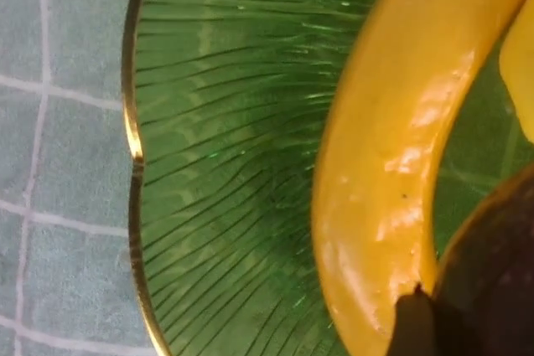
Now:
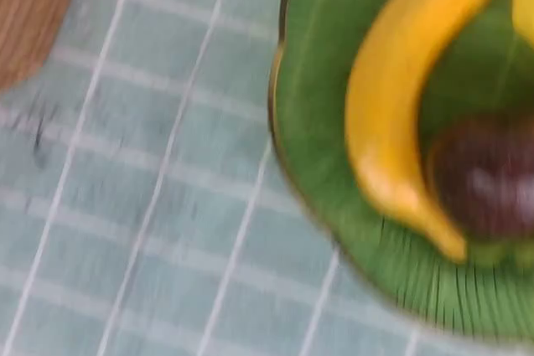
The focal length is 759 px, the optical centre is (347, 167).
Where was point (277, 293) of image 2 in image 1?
out of view
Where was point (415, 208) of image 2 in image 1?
out of view
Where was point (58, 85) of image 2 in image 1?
out of view
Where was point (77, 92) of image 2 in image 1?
out of view
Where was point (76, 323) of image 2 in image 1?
out of view
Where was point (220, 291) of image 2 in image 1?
out of view
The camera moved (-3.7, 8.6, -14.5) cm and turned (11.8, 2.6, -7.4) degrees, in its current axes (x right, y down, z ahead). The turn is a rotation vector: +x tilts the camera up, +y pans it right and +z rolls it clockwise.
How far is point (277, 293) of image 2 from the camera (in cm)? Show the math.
Match in image 1: out of view, so can't triangulate
Depth by eye ≈ 36.8 cm
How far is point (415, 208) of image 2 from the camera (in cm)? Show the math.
Match in image 1: out of view, so can't triangulate
Depth by eye ≈ 30.9 cm
